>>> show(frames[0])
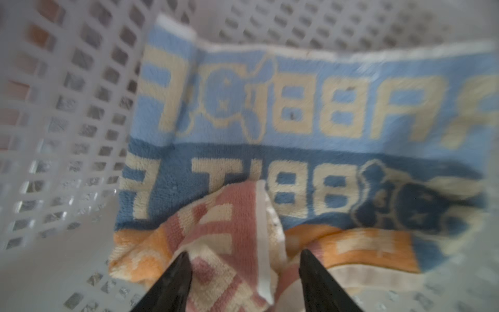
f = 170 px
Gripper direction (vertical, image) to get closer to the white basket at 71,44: up.
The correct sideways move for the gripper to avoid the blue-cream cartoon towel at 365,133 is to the left.
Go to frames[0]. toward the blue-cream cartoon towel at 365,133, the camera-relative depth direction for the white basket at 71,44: farther
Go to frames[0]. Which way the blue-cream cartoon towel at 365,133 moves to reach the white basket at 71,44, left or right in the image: left.
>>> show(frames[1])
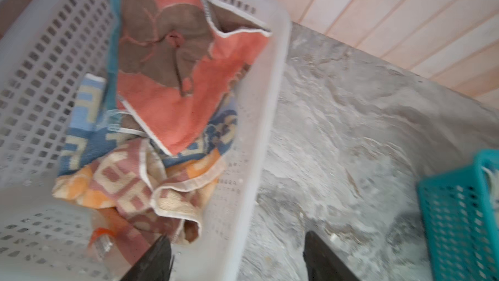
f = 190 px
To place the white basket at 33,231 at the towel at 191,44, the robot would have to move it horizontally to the right in the image.
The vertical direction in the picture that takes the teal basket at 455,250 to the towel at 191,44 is up.
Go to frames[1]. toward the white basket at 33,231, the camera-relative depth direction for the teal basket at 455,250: closer
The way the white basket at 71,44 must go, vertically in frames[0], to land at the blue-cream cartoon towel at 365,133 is down.
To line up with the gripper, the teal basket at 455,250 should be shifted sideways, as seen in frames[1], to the left.
